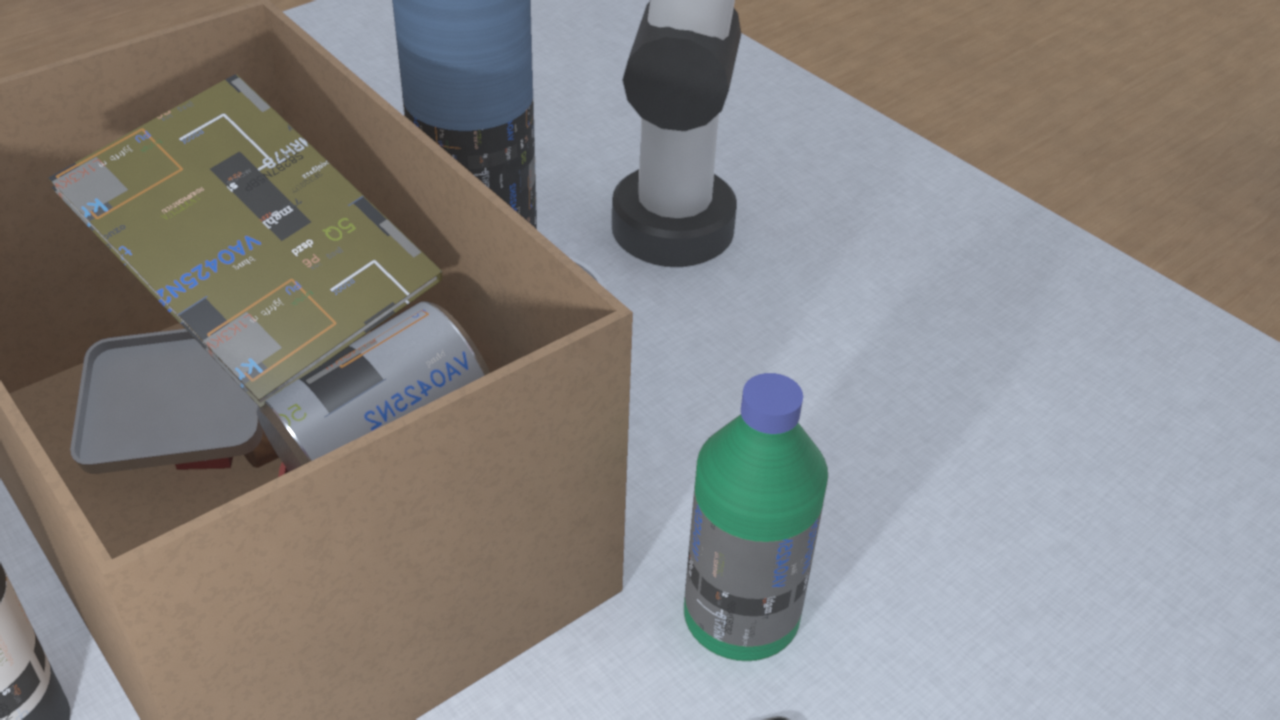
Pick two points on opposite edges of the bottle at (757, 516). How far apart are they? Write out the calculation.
Physical span ≈ 6.6 cm
Opposite edges: (692, 506), (818, 527)
Span in pixels = √((818 - 692)² + (527 - 506)²) = 128 px
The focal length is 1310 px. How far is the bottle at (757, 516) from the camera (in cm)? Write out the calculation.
Depth = focal length · physical span / span in pixels = 1310 · 6.6 / 128 = 67.5 cm
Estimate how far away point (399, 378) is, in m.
0.679
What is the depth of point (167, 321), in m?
0.924
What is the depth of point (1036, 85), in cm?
245.0
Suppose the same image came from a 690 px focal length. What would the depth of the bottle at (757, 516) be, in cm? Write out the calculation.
Depth = focal length · physical span / span in pixels = 690 · 6.6 / 128 = 35.6 cm
